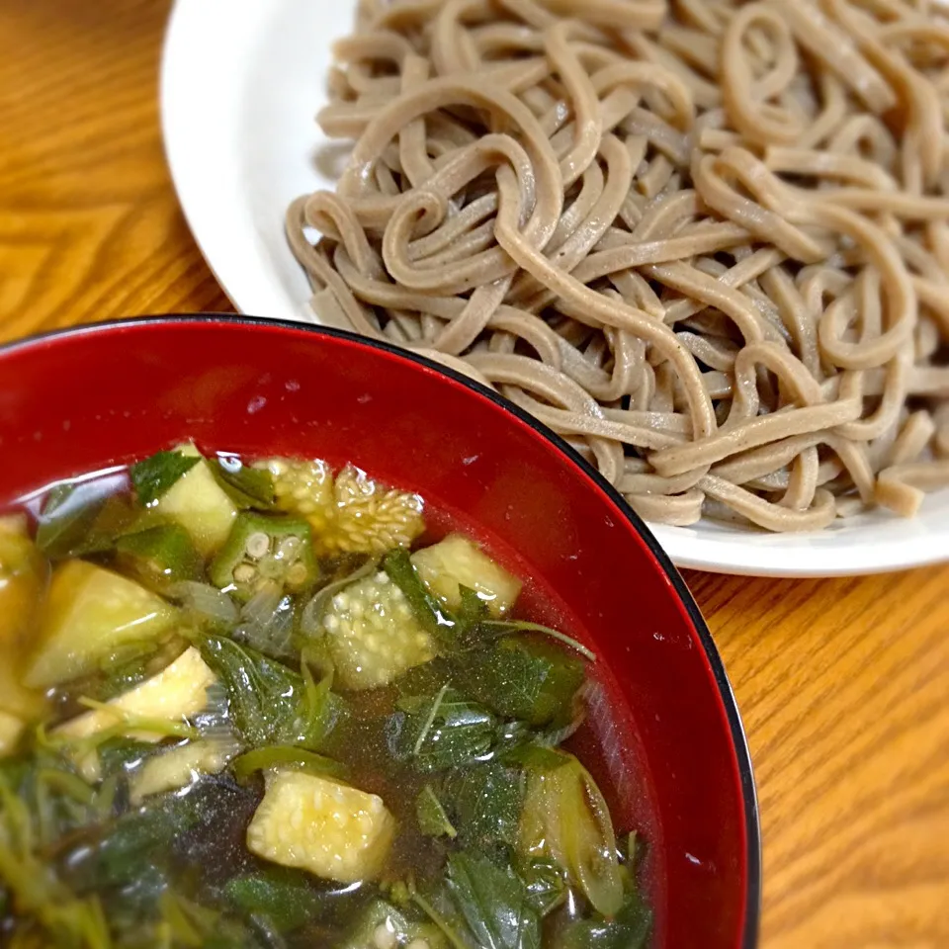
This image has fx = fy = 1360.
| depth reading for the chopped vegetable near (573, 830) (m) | 0.208 |
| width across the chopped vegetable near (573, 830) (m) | 0.014 |
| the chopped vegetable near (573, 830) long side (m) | 0.025 |
